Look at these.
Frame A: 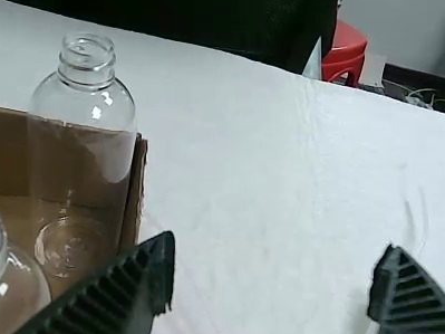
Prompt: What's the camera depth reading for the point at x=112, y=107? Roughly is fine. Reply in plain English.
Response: That's 178 mm.

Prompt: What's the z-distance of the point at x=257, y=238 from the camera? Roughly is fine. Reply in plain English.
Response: The depth is 279 mm.

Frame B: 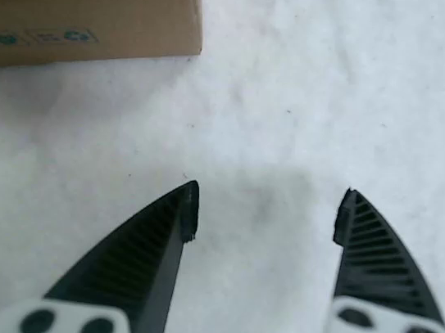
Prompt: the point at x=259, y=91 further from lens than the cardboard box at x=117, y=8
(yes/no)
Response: Yes

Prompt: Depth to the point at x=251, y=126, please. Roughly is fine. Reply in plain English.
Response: It's about 168 mm away.

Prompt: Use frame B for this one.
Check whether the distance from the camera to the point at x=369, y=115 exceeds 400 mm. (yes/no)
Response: No

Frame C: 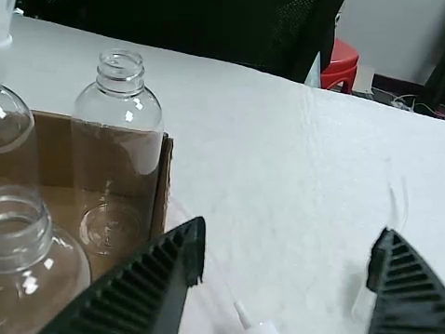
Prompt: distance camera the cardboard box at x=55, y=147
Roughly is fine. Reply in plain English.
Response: 239 mm from the camera.

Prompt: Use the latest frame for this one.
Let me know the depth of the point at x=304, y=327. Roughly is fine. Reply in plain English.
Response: The point at x=304, y=327 sits about 224 mm away.

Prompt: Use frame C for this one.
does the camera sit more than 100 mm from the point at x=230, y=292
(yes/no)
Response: Yes

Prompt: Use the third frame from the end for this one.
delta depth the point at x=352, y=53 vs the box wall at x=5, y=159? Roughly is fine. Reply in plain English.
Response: Around 1059 mm, I think.

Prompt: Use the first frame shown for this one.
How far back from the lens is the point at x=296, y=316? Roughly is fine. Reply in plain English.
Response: The camera is 245 mm from the point at x=296, y=316.

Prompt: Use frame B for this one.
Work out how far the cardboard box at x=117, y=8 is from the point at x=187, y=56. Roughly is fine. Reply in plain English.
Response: It's about 58 mm.

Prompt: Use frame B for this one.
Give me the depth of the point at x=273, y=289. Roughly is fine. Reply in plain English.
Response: It's about 162 mm away.

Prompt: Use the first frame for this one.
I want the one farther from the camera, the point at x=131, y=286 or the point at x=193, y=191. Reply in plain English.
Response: The point at x=193, y=191 is the farther one.

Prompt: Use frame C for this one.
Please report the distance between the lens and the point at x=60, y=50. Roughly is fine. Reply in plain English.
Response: Roughly 386 mm.

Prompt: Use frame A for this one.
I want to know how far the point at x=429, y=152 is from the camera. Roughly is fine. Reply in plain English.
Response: I'd estimate 386 mm.

